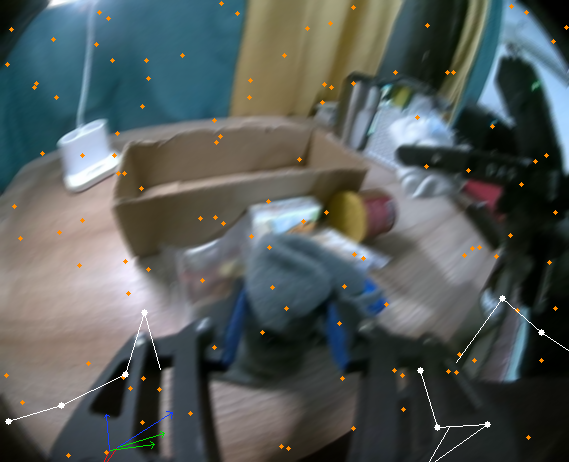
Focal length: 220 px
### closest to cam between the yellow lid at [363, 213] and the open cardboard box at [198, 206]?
the open cardboard box

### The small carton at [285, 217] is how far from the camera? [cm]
18.0 centimetres

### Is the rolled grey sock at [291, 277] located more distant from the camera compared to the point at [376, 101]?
no

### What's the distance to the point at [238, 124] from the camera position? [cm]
44.5 centimetres

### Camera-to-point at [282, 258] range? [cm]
10.3 centimetres

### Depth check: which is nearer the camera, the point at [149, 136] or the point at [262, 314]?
the point at [262, 314]

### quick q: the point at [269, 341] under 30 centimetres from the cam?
yes

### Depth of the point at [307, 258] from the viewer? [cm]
10.5 centimetres

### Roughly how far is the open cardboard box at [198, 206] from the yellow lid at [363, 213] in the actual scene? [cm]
14.2 centimetres

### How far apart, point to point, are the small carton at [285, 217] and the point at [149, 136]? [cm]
37.4 centimetres

